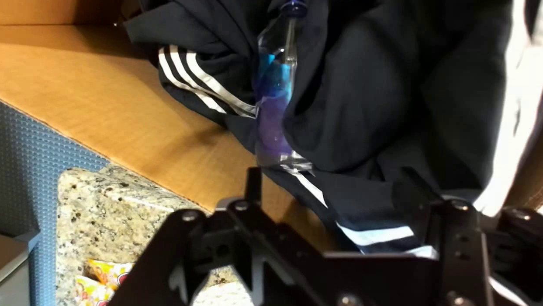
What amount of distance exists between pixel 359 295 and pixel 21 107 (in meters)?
0.219

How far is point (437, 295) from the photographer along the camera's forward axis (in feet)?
0.241

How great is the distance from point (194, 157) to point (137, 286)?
0.595 ft

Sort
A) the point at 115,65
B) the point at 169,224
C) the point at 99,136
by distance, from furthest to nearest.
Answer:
the point at 115,65 > the point at 99,136 > the point at 169,224

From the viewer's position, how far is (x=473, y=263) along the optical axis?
3.32 inches

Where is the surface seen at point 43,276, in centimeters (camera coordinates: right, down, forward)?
(-132.8, 71.6, 187.1)

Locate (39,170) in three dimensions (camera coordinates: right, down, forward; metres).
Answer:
(-1.141, 0.088, 1.585)

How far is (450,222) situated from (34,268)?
2.341 m

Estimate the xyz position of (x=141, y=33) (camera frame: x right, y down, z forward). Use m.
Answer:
(-0.110, -0.101, 0.272)

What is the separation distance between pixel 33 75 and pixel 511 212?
0.959 feet

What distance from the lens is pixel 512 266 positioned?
11.4cm

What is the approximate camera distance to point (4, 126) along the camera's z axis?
4.949 ft

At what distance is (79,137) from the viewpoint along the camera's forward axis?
0.654 feet

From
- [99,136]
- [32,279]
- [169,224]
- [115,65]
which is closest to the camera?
[169,224]

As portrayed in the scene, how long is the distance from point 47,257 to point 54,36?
197.9cm

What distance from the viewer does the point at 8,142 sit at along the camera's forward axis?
5.053ft

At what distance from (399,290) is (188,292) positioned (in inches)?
2.47

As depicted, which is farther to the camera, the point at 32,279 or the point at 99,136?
the point at 32,279

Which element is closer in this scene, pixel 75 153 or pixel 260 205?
pixel 260 205

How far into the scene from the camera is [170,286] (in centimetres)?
8.3

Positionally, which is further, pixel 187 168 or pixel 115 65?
pixel 115 65

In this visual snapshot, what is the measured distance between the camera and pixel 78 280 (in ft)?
1.472

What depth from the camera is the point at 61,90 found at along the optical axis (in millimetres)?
233
